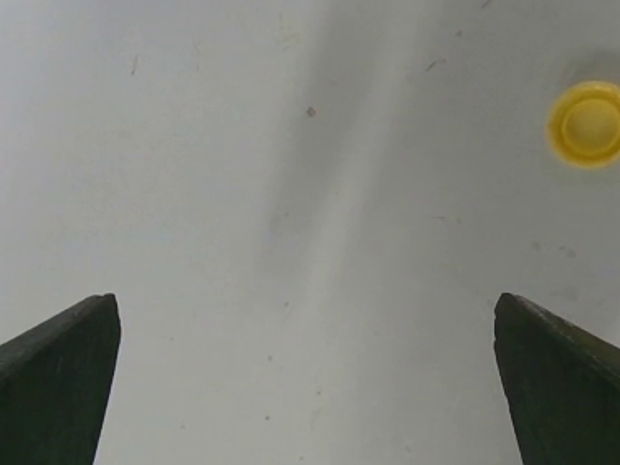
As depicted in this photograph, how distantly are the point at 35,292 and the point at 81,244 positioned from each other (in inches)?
1.87

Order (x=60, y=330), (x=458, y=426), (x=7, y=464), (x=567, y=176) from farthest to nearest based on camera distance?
(x=458, y=426) > (x=567, y=176) > (x=60, y=330) > (x=7, y=464)

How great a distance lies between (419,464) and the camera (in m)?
0.28

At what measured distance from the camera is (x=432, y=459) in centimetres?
27.2

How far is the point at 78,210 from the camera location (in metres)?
0.35

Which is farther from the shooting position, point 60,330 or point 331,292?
point 331,292

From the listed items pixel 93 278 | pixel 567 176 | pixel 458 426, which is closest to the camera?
pixel 567 176

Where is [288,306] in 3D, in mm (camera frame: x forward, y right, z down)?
(300, -10, 34)

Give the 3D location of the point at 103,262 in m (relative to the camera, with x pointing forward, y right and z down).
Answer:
(0.349, -0.112, 0.016)

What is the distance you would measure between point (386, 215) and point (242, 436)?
0.13 meters

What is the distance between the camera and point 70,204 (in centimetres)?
35.8

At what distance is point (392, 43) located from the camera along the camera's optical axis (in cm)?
27.1

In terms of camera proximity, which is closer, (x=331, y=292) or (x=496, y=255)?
(x=496, y=255)

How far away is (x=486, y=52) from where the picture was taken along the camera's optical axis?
254mm

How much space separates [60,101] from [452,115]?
0.22 meters

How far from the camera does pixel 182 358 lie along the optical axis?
328mm

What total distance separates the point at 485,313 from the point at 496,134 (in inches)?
2.80

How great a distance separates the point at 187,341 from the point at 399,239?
0.407 feet

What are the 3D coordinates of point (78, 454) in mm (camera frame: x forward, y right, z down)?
(123, -44, 43)

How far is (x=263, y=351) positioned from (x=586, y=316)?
5.65 inches

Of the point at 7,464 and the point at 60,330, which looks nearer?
the point at 7,464

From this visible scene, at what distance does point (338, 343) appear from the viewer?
0.29m

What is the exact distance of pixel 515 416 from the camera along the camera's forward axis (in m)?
0.14
